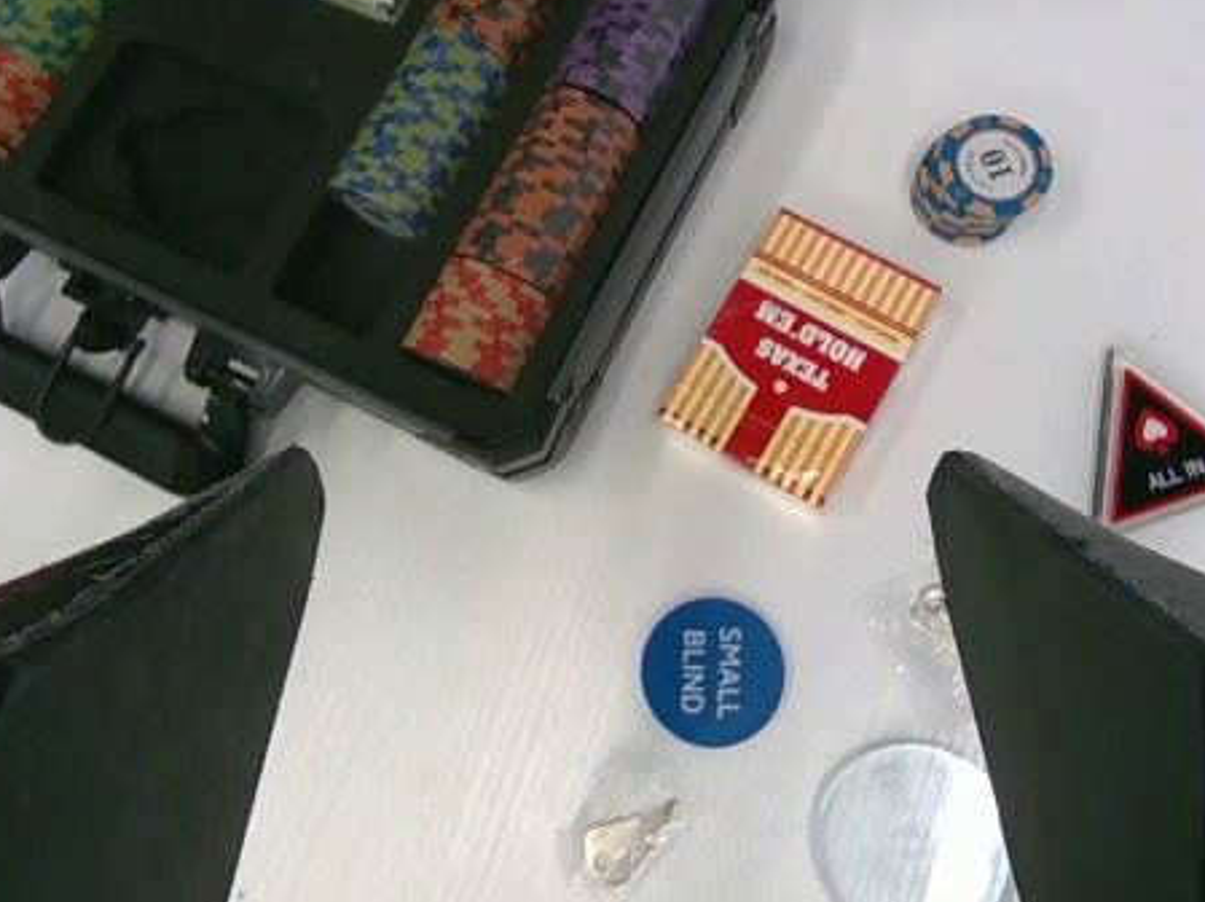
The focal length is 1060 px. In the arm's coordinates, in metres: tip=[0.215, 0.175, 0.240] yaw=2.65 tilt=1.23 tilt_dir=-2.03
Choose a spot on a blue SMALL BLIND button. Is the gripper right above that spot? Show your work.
Blue SMALL BLIND button: pixel (709, 667)
Where the gripper would land: (687, 619)
Gap right in the image ~ 0.007 m
Gap up in the image ~ -0.015 m
Image right, in the arm's axes = (cos(yaw), sin(yaw)) = (cos(2.65), sin(2.65)) = (-0.882, 0.472)
Image up, in the arm's axes = (-sin(yaw), cos(yaw)) = (-0.472, -0.882)
Move = gap right * image right + gap up * image up = 0.007 * (-0.882, 0.472) + (-0.015) * (-0.472, -0.882) = (0.001, 0.017) m
Target = tip + move = (0.215, 0.175) + (0.001, 0.017) = (0.216, 0.192) m
Length of the move = sqrt(0.001**2 + 0.017**2) = 0.017 m
Lined up (within 0.02 m)? 0.017 < 0.02, so yes
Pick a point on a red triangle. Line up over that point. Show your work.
Red triangle: pixel (1171, 444)
Where the gripper would land: (687, 619)
Gap right in the image ~ 0.168 m
Gap up in the image ~ 0.057 m
Image right, in the arm's axes = (cos(yaw), sin(yaw)) = (cos(2.65), sin(2.65)) = (-0.882, 0.472)
Image up, in the arm's axes = (-sin(yaw), cos(yaw)) = (-0.472, -0.882)
Move = gap right * image right + gap up * image up = 0.168 * (-0.882, 0.472) + 0.057 * (-0.472, -0.882) = (-0.175, 0.029) m
Target = tip + move = (0.215, 0.175) + (-0.175, 0.029) = (0.040, 0.204) m
Length of the move = sqrt((-0.175)**2 + 0.029**2) = 0.177 m
Lined up before moving (within 0.02 m)? 0.177 >= 0.02, so no
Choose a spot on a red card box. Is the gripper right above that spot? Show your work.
Red card box: pixel (803, 355)
Where the gripper would land: (687, 619)
Gap right in the image ~ 0.041 m
Gap up in the image ~ 0.087 m
Image right, in the arm's axes = (cos(yaw), sin(yaw)) = (cos(2.65), sin(2.65)) = (-0.882, 0.472)
Image up, in the arm's axes = (-sin(yaw), cos(yaw)) = (-0.472, -0.882)
Move = gap right * image right + gap up * image up = 0.041 * (-0.882, 0.472) + 0.087 * (-0.472, -0.882) = (-0.077, -0.057) m
Target = tip + move = (0.215, 0.175) + (-0.077, -0.057) = (0.138, 0.118) m
Length of the move = sqrt((-0.077)**2 + (-0.057)**2) = 0.096 m
Lined up (within 0.02 m)? 0.096 >= 0.02, so no
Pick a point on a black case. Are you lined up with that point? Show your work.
Black case: pixel (519, 425)
Where the gripper would land: (687, 619)
Gap right in the image ~ -0.051 m
Gap up in the image ~ 0.055 m
Image right, in the arm's axes = (cos(yaw), sin(yaw)) = (cos(2.65), sin(2.65)) = (-0.882, 0.472)
Image up, in the arm's axes = (-sin(yaw), cos(yaw)) = (-0.472, -0.882)
Move = gap right * image right + gap up * image up = -0.051 * (-0.882, 0.472) + 0.055 * (-0.472, -0.882) = (0.019, -0.073) m
Target = tip + move = (0.215, 0.175) + (0.019, -0.073) = (0.234, 0.102) m
Length of the move = sqrt(0.019**2 + (-0.073)**2) = 0.075 m
Lined up (within 0.02 m)? 0.075 >= 0.02, so no
